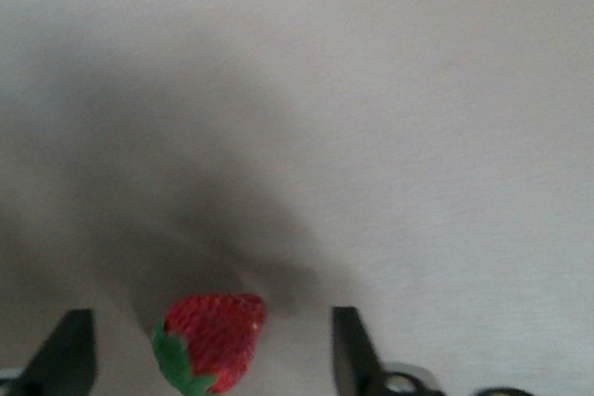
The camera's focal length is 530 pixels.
Prompt: The red strawberry near (206,336) is how far from the camera? Round it. Reply in plain English.
Response: 16 cm or so.

